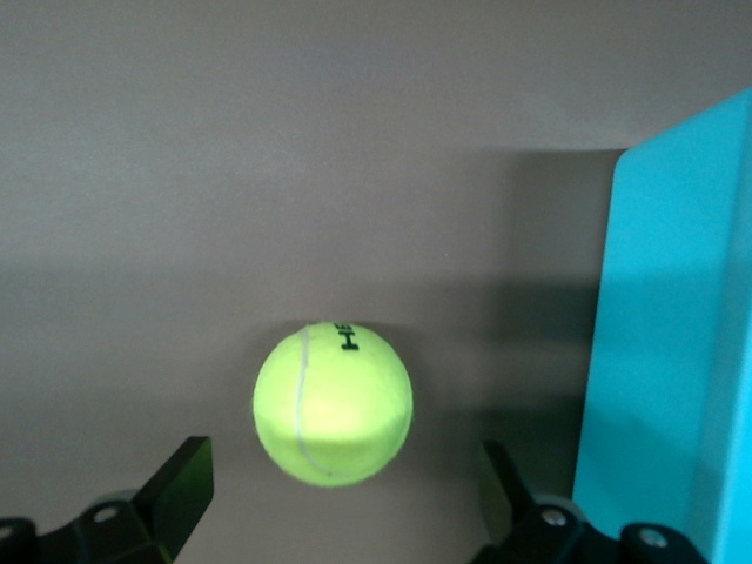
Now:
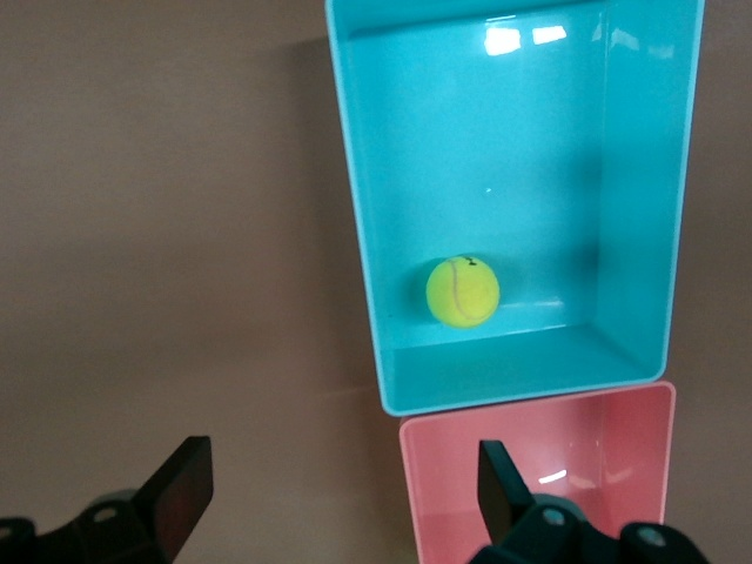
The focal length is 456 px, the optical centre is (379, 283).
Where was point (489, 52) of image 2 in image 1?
out of view
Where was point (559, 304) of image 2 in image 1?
out of view
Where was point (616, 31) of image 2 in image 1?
out of view
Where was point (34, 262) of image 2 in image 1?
out of view
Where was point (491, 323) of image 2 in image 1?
out of view
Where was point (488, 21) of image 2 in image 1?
out of view
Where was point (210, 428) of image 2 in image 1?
out of view
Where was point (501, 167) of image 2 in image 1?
out of view
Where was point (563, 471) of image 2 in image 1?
out of view
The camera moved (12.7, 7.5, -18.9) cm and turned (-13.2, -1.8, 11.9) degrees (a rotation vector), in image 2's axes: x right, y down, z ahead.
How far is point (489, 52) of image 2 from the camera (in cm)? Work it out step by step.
Same point in image 1: out of view, so can't triangulate
Depth ≈ 38.7 cm
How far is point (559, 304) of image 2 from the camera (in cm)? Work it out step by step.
Same point in image 1: out of view, so can't triangulate
Depth ≈ 46.6 cm
